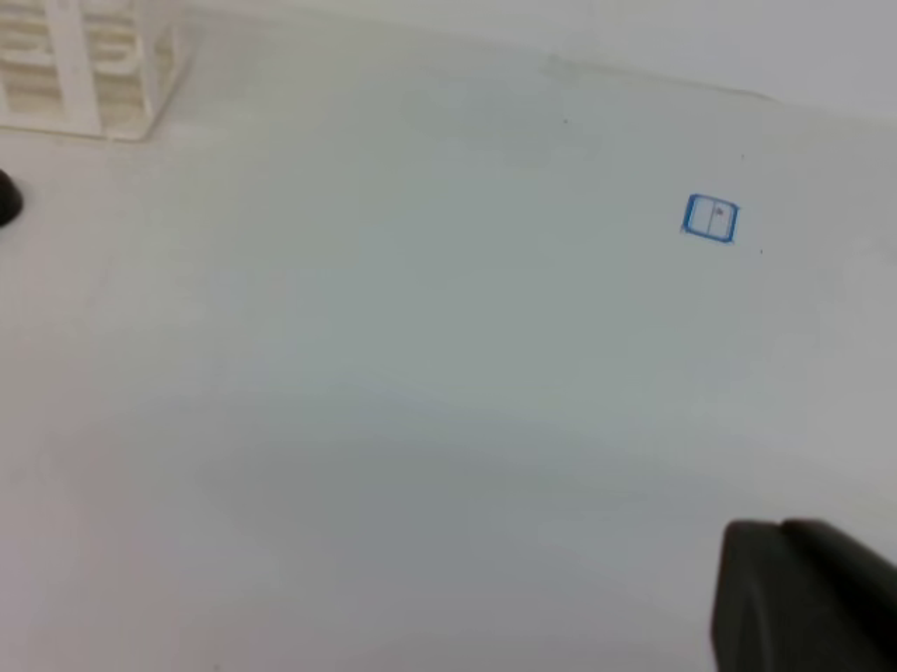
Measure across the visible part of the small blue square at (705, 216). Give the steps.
Physical span ≈ 2.6 cm
Edges: (686, 212), (735, 224)
Apparent span = √((735 − 686)² + (224 − 212)²) = 50 px
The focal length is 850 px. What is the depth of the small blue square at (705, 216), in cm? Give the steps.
Distance from the camera = focal length × physical span / apparent span = 850 × 2.6 / 50 = 44.2 cm
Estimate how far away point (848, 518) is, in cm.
32.9
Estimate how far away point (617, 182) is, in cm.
46.3
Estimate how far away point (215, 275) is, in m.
0.367
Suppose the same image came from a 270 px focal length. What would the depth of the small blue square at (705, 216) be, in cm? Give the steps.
Distance from the camera = focal length × physical span / apparent span = 270 × 2.6 / 50 = 14.0 cm
